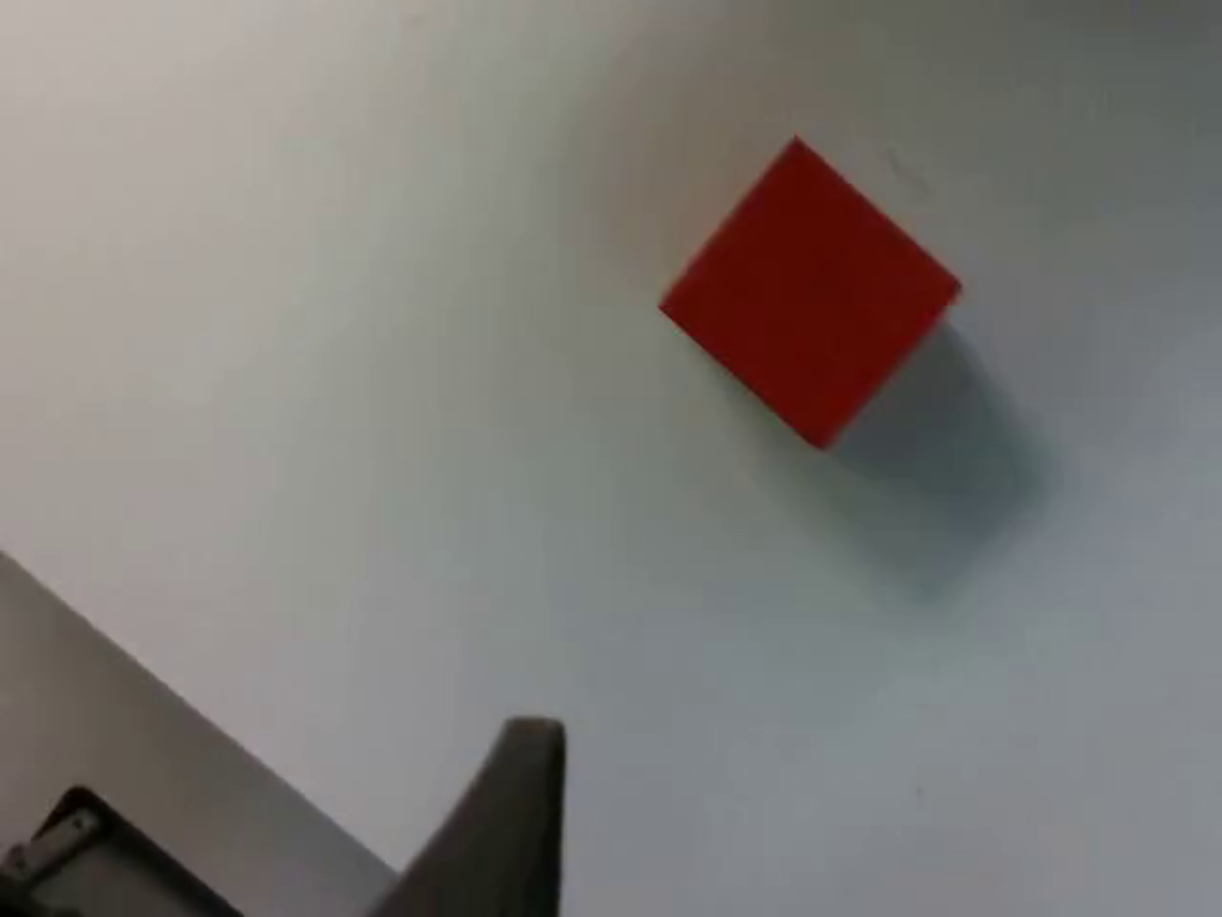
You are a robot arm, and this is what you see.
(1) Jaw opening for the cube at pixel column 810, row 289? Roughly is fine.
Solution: approx. 0.05m
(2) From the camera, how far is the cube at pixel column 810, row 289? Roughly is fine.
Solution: approx. 0.26m
